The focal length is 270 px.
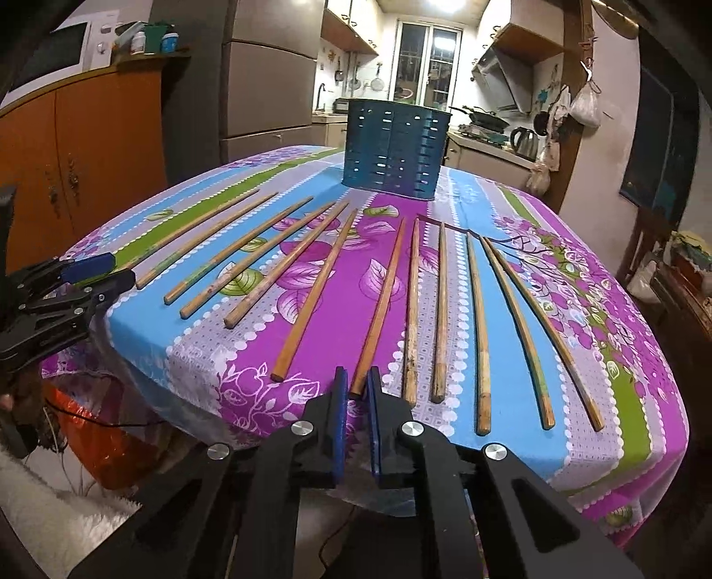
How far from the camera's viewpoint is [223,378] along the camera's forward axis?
0.410 feet

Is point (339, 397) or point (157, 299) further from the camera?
point (157, 299)

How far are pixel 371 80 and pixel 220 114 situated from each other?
285.5cm

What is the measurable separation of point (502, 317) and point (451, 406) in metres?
0.093

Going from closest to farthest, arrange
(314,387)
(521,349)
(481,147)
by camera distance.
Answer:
(314,387) → (521,349) → (481,147)

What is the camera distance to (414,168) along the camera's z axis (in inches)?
13.69

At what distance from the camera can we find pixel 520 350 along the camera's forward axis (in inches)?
6.22

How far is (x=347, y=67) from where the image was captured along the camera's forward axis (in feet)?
7.613

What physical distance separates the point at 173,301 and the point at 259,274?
0.069 m

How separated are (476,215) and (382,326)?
28.3 cm

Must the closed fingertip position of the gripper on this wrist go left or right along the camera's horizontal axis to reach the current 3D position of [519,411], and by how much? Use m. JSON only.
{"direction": "right", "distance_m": 0.089}

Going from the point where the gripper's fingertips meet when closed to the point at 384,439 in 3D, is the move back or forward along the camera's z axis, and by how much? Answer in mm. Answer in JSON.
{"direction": "back", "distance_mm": 51}

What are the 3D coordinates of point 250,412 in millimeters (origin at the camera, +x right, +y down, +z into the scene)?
(-53, 55, 124)

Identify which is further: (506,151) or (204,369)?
(506,151)

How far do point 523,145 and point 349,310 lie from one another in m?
1.780

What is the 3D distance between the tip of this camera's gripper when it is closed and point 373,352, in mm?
23

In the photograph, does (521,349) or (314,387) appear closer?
(314,387)

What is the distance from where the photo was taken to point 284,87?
78.6 cm

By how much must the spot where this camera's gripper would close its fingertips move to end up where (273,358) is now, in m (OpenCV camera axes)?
(-0.044, -0.008, 0.009)

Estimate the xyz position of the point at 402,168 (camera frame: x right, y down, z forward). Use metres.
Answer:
(0.068, -0.192, 0.353)

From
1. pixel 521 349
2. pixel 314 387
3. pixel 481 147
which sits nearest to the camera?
pixel 314 387

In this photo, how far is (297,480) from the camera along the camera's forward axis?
63mm

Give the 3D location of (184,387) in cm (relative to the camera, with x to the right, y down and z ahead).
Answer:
(-10.1, 4.9, 13.4)

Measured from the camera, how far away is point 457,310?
18.4 centimetres

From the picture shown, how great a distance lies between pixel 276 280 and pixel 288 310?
33mm

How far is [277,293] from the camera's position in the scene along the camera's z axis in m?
0.180

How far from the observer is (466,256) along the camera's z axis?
0.250 meters
